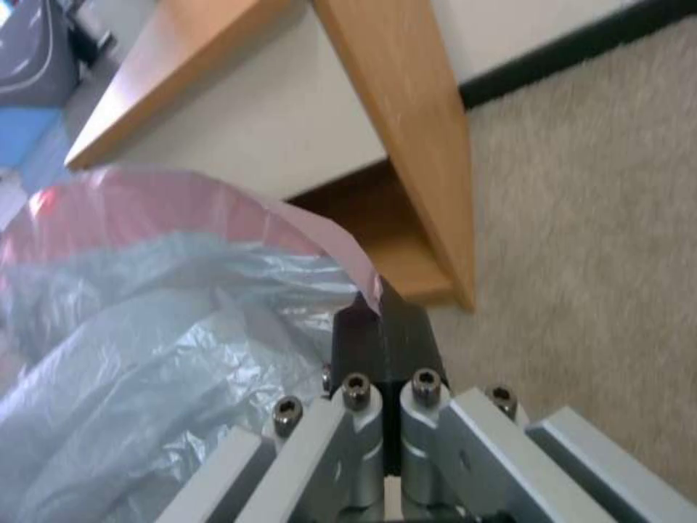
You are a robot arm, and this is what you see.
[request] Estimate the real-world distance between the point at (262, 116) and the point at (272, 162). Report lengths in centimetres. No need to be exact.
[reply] 5
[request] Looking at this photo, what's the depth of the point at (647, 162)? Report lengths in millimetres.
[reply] 518
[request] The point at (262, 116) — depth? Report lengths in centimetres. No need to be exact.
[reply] 37
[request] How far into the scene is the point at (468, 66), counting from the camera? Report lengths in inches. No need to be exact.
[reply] 27
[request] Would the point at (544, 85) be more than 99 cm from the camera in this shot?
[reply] no
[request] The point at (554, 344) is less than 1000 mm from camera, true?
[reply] yes
